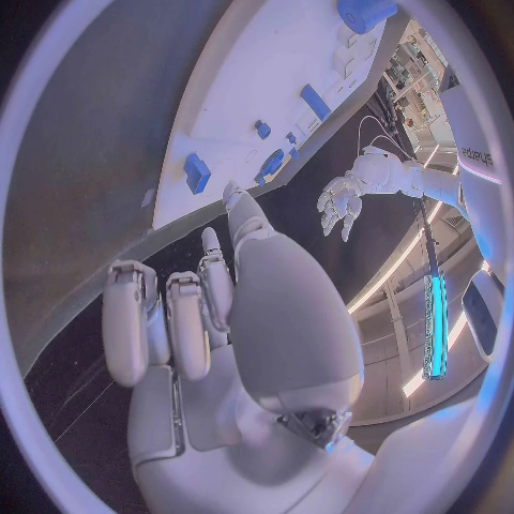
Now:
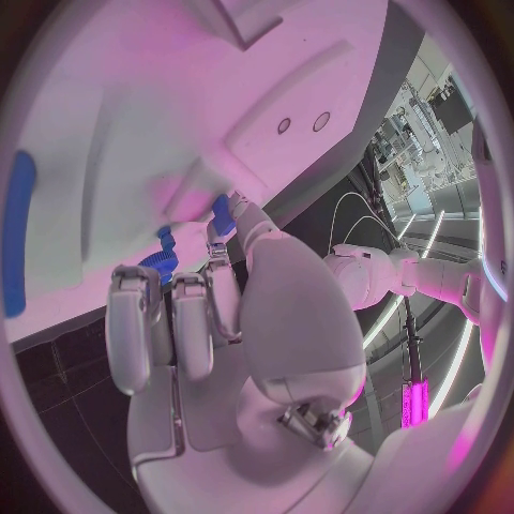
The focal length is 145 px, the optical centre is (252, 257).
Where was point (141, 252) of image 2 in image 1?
[274, 145]
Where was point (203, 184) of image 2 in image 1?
[310, 111]
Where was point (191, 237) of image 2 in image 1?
[288, 142]
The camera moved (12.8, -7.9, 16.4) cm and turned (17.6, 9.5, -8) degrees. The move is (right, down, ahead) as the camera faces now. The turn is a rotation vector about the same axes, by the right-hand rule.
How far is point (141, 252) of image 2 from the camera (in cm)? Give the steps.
Match in image 1: (274, 145)
Lens distortion: too large to triangulate
Depth ≈ 12.2 cm
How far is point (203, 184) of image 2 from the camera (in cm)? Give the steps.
Match in image 1: (310, 111)
Lens distortion: too large to triangulate
Depth ≈ 10.4 cm
